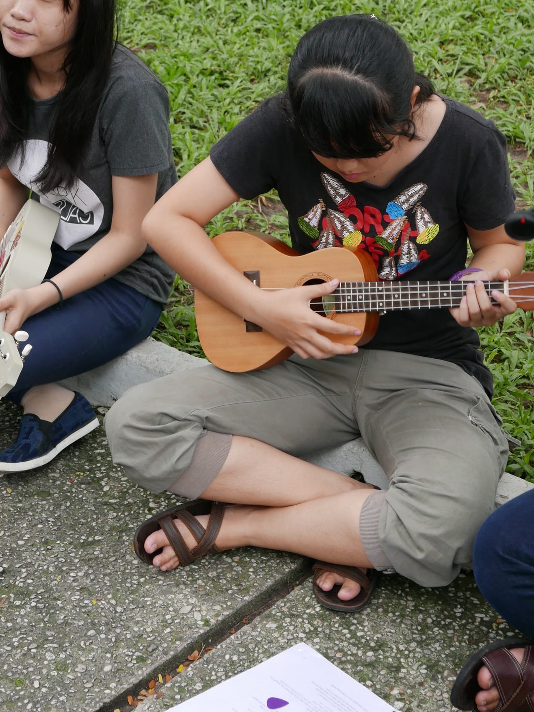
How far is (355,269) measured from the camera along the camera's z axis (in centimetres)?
263

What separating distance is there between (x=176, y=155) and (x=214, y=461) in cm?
179

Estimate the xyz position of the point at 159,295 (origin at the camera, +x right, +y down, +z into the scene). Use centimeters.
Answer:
(-33, -18, 316)

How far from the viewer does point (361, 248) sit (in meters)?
2.65

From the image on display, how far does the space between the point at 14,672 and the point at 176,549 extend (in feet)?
1.64

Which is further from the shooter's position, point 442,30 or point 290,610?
point 442,30

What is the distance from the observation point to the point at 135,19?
4836mm

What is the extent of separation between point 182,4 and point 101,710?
3534 millimetres

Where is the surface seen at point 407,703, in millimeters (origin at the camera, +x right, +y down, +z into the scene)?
(303, 752, 2334)

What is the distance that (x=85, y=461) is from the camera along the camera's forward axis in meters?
3.08

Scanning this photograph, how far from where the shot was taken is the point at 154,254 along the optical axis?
318cm

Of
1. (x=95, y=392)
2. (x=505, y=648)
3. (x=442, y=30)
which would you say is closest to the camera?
(x=505, y=648)

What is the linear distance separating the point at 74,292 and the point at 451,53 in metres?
2.31

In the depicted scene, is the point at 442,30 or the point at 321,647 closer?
the point at 321,647

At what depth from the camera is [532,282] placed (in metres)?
2.36

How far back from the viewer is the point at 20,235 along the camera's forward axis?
2.93 metres

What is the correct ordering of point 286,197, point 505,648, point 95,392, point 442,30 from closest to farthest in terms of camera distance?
point 505,648
point 286,197
point 95,392
point 442,30

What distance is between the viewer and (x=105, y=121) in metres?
2.88

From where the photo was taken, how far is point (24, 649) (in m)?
2.43

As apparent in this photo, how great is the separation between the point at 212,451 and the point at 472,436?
64cm

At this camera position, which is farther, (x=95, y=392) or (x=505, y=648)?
(x=95, y=392)

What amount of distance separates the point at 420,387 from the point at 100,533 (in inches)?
36.6

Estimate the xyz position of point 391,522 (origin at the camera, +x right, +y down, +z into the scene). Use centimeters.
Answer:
(29, 38, 244)
